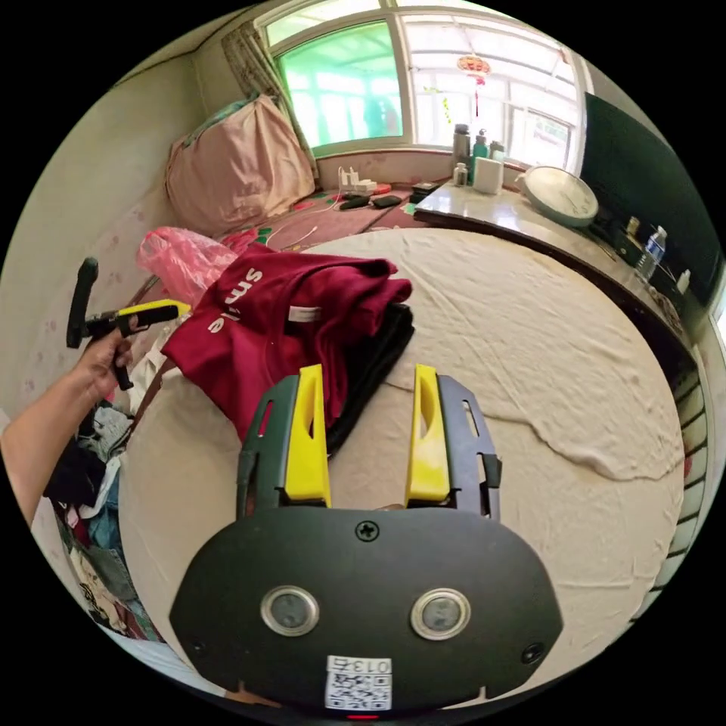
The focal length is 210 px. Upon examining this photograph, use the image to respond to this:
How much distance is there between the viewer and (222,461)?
0.222 metres

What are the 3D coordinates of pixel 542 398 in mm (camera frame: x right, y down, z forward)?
(224, 36, 208)

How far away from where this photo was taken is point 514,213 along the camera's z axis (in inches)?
17.34

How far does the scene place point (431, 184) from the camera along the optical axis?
0.690 meters

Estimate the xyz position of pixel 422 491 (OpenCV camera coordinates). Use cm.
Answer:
(1.8, 3.9, 5.9)

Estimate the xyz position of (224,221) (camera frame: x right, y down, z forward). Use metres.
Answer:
(-0.829, -0.884, 0.913)

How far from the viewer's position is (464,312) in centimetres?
29.0

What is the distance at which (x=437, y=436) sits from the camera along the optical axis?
75mm

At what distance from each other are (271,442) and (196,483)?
0.876 ft

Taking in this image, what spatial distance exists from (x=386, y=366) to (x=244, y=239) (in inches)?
41.66

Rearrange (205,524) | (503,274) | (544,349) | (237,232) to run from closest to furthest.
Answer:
(205,524)
(544,349)
(503,274)
(237,232)

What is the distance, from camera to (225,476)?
0.212 meters

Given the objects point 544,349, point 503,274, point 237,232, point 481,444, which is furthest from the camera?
point 237,232

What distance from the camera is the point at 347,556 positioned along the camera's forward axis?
3.9 cm

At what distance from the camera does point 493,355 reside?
9.77 inches

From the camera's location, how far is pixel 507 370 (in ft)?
0.771

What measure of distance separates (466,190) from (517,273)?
52.1cm

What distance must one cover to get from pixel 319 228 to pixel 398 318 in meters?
0.707

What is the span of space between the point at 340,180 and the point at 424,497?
4.009 ft

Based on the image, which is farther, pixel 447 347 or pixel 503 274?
pixel 503 274

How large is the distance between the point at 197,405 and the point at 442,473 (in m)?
0.354

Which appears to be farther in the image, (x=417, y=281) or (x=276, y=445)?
(x=417, y=281)

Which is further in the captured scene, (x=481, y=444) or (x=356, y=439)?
(x=356, y=439)
